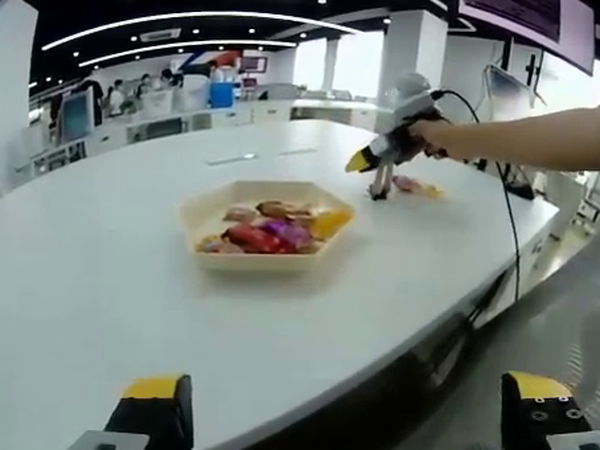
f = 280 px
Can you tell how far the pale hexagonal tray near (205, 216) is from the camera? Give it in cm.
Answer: That's 36cm.
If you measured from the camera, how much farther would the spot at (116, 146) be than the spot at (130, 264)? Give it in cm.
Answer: The spot at (116, 146) is 168cm farther back.
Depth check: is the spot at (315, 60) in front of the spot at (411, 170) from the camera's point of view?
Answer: no
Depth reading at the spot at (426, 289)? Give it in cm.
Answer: Roughly 25cm.
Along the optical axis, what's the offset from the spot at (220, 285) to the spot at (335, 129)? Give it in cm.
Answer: It's 88cm deeper.
